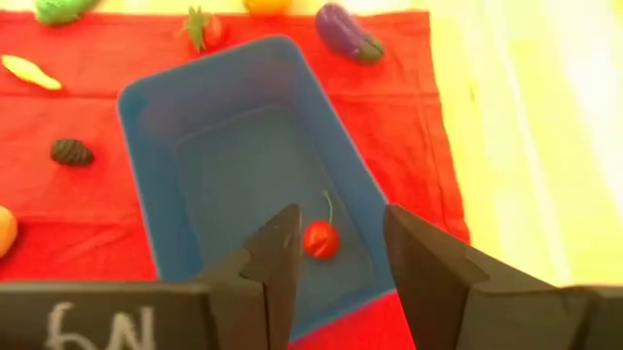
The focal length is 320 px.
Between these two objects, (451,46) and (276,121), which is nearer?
(276,121)

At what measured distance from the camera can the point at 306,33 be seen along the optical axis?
1.048ft

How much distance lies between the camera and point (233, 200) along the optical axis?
0.25m

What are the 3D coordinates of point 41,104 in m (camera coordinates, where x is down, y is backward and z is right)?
(-0.062, -0.282, -0.242)

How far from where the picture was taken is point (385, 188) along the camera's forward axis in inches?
9.92

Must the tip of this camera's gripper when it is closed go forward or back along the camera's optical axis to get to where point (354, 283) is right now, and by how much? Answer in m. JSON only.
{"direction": "forward", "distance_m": 0.111}

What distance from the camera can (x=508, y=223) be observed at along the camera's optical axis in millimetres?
240

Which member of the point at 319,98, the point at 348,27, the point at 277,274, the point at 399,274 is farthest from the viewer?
the point at 348,27

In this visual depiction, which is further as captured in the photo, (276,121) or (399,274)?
(276,121)

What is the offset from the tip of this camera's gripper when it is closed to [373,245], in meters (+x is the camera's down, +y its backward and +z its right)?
(0.032, -0.114, 0.034)

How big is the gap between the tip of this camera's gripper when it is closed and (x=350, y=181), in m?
0.12

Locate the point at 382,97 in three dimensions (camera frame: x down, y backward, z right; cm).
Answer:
(-6.9, -28.6, 6.5)

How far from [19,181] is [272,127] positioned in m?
0.21

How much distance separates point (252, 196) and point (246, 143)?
0.05 meters

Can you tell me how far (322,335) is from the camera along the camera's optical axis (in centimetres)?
20.4

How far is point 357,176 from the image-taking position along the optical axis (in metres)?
0.21

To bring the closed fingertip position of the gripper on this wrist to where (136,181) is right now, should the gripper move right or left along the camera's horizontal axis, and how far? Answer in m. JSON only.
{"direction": "left", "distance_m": 0.109}

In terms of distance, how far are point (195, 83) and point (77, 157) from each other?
116 millimetres

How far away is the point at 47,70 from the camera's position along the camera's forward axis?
299 millimetres

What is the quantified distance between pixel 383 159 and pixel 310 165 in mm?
61

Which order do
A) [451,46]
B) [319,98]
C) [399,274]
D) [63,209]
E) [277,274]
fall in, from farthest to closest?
1. [451,46]
2. [63,209]
3. [319,98]
4. [399,274]
5. [277,274]

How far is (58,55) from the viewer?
12.07 inches

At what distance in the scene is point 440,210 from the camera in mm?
243

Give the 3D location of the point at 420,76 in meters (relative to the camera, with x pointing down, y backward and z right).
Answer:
(-0.091, -0.295, 0.103)

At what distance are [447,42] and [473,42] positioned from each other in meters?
0.03

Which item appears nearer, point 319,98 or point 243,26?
point 319,98

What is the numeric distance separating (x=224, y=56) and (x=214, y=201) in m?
0.11
